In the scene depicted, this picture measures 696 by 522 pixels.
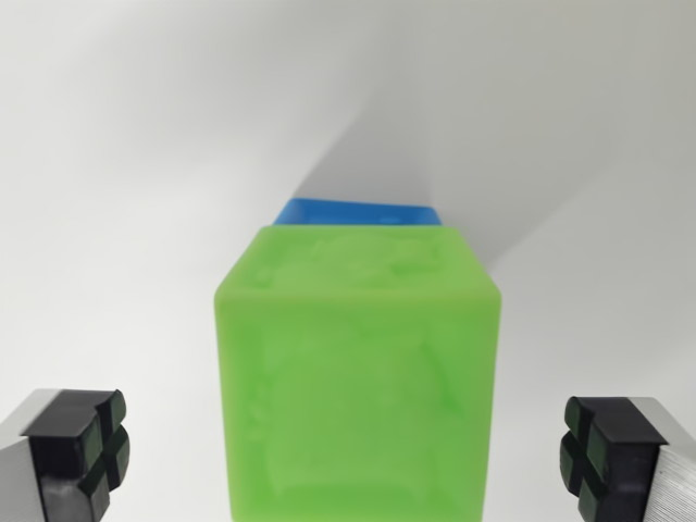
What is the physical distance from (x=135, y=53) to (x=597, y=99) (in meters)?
0.16

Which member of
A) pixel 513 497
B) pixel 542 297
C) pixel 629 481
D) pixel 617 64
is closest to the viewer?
pixel 629 481

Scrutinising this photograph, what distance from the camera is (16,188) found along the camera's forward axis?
201 mm

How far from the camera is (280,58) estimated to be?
0.612ft

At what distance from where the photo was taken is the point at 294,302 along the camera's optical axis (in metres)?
0.10

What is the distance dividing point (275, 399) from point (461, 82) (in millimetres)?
129

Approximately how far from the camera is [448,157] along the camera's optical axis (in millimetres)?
195

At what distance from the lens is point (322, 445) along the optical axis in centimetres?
11.4

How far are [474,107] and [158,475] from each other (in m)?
0.20

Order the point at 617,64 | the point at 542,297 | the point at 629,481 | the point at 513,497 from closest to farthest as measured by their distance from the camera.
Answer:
the point at 629,481 → the point at 617,64 → the point at 542,297 → the point at 513,497

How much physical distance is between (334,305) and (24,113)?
154 millimetres

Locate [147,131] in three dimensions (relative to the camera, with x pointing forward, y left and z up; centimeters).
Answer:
(19.4, 7.3, 4.6)

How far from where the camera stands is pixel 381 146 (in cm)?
19.5

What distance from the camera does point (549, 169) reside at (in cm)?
19.6

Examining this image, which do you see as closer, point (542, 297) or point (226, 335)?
point (226, 335)

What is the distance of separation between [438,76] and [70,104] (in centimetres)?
12.7

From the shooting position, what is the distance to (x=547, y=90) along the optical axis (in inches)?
7.42

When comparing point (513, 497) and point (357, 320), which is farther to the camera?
point (513, 497)

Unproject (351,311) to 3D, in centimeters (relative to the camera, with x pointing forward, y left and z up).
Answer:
(10.5, 0.1, -0.9)

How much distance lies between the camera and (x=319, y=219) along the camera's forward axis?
186 millimetres

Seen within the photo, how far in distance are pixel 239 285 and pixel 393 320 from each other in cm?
3.0

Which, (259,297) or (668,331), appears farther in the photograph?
(668,331)

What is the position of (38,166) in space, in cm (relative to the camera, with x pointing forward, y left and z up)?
(19.9, 11.4, 3.4)
